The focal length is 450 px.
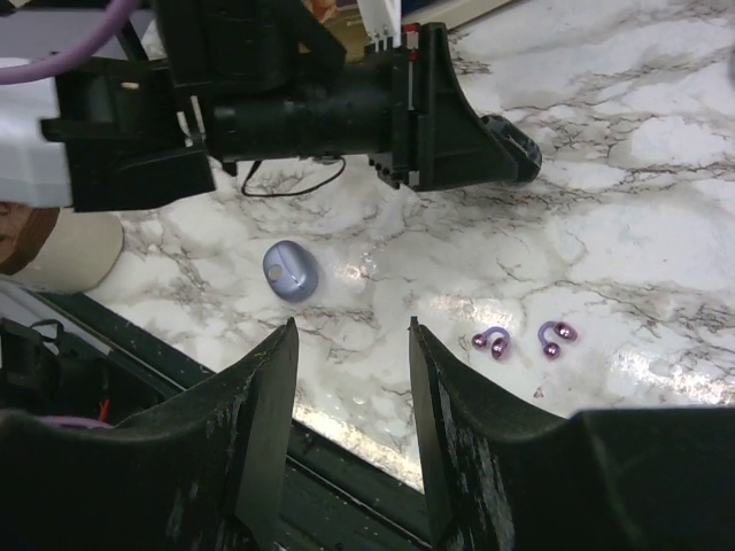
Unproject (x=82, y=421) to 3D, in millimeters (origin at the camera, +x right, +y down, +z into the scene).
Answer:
(-308, 154, 477)

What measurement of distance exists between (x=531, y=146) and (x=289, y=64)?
0.641 ft

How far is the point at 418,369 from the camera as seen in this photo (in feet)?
0.423

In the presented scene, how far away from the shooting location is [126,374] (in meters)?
0.498

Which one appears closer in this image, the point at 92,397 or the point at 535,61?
the point at 535,61

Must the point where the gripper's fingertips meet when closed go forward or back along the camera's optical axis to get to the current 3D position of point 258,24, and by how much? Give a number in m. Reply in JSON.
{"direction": "forward", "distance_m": 0.059}

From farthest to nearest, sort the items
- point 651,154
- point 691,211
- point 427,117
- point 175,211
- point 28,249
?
point 175,211 → point 28,249 → point 651,154 → point 691,211 → point 427,117

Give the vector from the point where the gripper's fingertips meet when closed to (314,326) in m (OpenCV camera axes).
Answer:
(-0.048, 0.027, 0.282)

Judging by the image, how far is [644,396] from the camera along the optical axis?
315mm

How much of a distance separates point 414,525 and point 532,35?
1.473 ft

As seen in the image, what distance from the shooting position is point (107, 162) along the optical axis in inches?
9.08

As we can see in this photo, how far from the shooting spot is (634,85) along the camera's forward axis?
376 millimetres

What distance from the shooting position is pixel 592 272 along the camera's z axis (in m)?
0.350

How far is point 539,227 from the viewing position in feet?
1.230

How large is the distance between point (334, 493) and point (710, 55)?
47.4cm

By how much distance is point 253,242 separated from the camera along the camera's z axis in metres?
0.487

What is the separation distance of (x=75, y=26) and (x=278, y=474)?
75.3 cm

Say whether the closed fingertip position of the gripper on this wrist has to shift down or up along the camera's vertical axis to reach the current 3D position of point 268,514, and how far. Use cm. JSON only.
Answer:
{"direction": "down", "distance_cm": 3.8}

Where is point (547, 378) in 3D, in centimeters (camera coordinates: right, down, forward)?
(13.5, 7.6, 34.2)

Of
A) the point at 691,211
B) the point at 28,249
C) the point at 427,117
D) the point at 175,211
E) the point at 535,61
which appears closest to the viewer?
the point at 427,117

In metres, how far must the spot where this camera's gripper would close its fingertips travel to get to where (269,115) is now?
0.163

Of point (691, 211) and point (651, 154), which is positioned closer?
point (691, 211)

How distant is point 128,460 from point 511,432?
0.050 metres

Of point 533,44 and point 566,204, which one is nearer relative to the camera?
point 566,204

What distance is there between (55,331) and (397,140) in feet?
1.729

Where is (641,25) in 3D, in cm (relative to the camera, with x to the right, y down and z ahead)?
(23.6, -22.0, 38.8)

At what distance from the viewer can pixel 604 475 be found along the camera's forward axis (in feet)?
0.112
